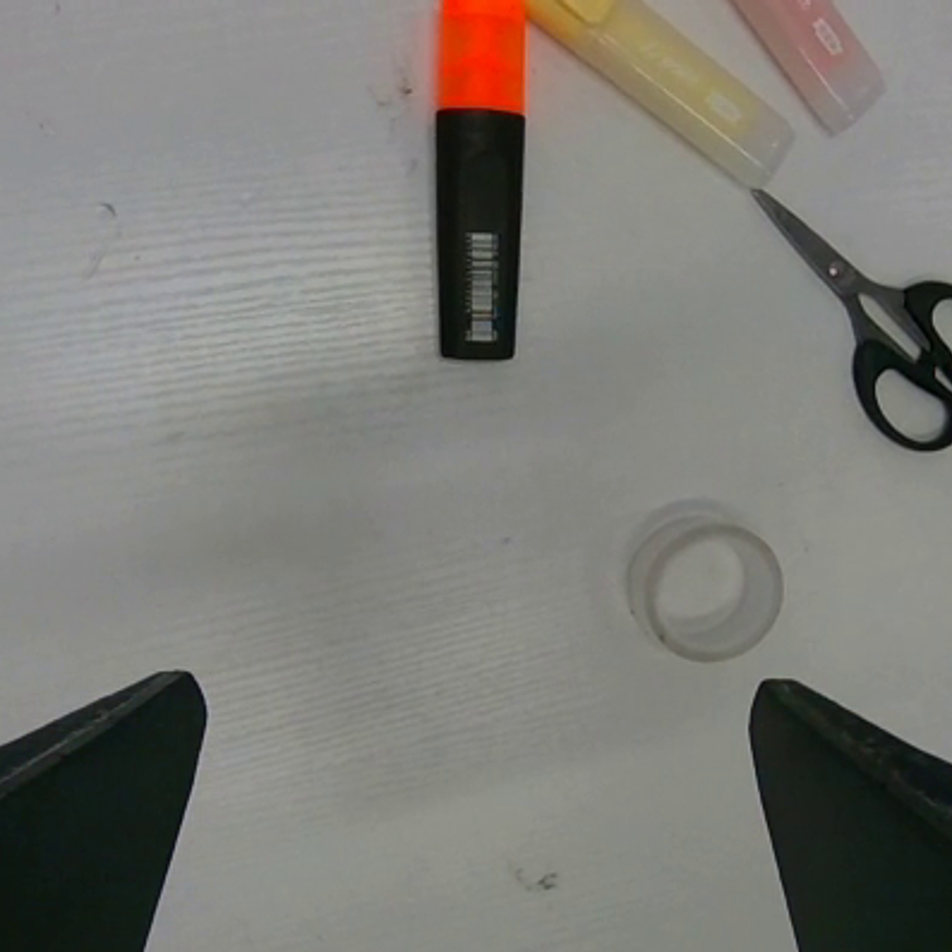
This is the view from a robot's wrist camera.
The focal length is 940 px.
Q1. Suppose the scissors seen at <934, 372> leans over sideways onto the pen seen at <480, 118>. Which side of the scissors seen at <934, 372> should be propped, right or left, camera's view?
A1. left

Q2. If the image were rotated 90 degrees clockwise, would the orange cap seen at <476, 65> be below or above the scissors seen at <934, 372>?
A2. above

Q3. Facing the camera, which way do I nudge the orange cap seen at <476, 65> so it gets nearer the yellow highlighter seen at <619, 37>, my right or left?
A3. left

